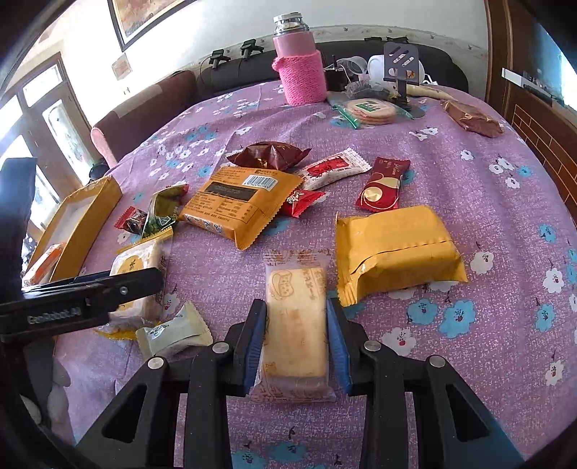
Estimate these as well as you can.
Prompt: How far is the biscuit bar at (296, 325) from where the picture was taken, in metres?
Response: around 0.113 m

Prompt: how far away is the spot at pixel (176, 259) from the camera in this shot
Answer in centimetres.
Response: around 17.9 cm

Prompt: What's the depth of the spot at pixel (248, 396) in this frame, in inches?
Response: around 4.1 in

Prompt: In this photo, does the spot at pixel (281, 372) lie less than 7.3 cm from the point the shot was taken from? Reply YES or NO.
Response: NO

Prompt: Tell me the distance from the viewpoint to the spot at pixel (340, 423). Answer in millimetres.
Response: around 86 mm

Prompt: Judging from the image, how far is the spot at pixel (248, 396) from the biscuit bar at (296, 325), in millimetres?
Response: around 51 mm

